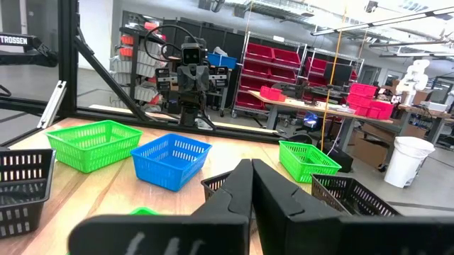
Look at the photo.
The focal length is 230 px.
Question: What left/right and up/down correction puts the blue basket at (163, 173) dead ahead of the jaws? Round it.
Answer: 13 cm left, then 16 cm down

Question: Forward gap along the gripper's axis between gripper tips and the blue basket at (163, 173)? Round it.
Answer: 26 cm

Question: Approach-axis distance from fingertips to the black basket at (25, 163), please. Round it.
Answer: 22 cm

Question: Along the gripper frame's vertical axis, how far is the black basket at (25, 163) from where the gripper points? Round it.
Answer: 12 cm down

